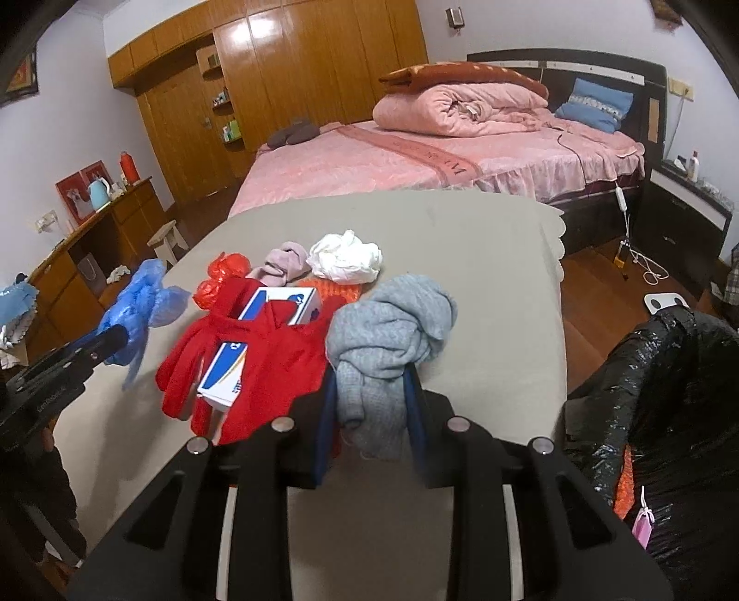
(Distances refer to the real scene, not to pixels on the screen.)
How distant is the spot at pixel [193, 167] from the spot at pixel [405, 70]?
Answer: Approximately 127.7 in.
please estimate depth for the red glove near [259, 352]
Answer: Around 6.3 in.
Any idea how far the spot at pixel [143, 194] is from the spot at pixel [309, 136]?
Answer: That's roughly 59.9 in.
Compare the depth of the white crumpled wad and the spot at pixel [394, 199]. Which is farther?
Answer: That would be the spot at pixel [394, 199].
